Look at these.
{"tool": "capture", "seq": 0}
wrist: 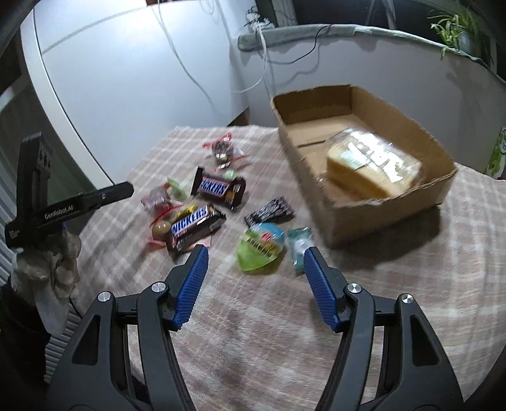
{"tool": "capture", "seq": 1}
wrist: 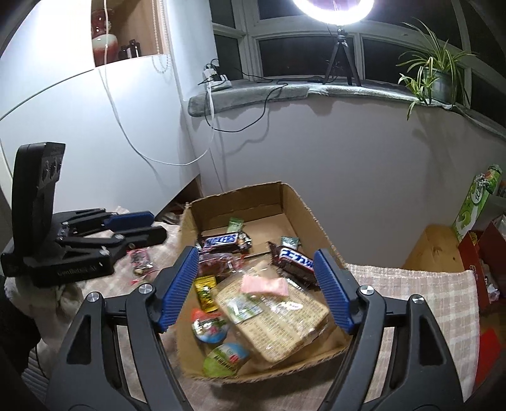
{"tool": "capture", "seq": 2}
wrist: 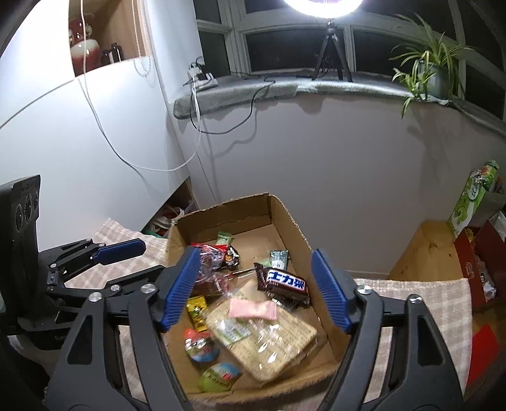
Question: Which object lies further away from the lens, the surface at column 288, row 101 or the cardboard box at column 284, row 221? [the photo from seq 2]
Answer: the surface at column 288, row 101

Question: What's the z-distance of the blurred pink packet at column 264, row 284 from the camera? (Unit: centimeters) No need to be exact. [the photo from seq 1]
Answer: approx. 19 cm

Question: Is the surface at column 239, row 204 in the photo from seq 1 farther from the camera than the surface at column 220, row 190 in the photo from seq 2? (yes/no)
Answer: no

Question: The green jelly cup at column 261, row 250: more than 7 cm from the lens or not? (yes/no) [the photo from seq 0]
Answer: yes

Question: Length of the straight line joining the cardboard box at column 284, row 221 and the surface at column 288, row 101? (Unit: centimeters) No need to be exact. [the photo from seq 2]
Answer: approx. 37 cm

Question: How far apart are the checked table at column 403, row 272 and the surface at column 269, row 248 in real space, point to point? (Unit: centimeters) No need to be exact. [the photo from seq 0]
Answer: approx. 13 cm

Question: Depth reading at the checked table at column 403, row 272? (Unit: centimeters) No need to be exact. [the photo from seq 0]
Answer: approx. 13 cm

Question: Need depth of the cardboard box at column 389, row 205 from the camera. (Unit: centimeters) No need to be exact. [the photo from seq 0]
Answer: approx. 12 cm

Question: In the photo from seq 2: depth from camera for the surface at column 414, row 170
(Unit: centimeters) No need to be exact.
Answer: approx. 45 cm

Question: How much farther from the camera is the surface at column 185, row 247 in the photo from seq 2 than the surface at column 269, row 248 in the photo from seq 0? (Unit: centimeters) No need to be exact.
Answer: 14 cm

